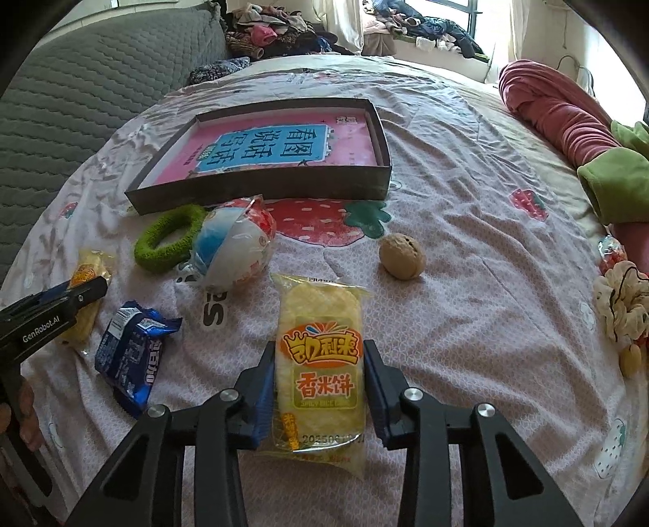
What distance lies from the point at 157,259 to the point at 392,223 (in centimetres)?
19.4

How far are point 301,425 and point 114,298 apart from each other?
19.7 centimetres

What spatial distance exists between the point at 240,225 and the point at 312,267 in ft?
0.19

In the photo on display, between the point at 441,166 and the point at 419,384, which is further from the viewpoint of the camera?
the point at 441,166

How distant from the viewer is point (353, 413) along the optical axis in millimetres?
89

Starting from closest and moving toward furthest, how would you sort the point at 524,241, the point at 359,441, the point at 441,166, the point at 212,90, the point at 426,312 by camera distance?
the point at 359,441
the point at 426,312
the point at 524,241
the point at 441,166
the point at 212,90

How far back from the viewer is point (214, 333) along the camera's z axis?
14.3 centimetres

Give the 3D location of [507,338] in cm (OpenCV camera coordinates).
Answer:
(12.1, 3.6, 12.7)

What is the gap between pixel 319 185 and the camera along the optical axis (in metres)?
0.21

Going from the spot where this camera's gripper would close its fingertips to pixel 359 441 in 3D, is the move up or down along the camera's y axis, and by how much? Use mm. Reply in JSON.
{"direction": "down", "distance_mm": 27}

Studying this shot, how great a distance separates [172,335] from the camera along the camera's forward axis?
5.62 inches

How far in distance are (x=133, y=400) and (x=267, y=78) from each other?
2.593 ft

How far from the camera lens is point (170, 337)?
142 millimetres

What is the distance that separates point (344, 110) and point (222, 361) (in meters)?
0.39

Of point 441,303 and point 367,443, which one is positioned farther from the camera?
point 441,303

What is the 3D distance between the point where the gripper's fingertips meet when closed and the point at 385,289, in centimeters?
5.8

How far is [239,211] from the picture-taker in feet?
0.45

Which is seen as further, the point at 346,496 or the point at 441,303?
the point at 441,303

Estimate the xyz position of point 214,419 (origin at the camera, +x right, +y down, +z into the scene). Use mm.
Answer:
(-32, 40, 60)

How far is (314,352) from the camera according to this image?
100 mm

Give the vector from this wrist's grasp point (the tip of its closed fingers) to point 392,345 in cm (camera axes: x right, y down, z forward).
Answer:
(3.8, -0.2, 0.1)

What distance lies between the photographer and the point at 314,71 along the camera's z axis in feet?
1.83

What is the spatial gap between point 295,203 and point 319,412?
7.09 inches

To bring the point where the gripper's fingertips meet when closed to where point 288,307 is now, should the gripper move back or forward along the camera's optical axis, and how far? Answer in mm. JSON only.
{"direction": "back", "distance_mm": 19}

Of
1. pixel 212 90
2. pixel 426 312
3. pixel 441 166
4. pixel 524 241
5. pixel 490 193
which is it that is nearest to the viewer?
pixel 426 312

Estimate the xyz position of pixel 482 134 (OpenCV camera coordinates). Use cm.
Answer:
(28.8, -26.7, 31.8)

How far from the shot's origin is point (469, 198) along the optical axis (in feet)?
0.70
